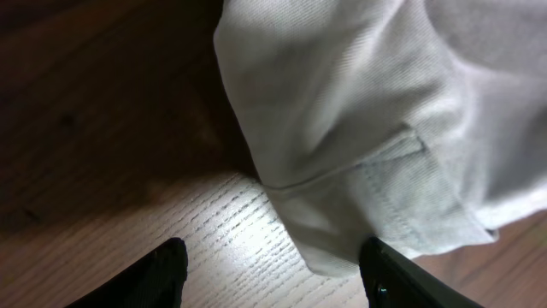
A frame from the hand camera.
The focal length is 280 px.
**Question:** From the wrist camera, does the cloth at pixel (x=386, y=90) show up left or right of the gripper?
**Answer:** Right

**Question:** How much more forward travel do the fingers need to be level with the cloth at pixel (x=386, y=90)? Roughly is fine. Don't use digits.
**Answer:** Twenty-five millimetres

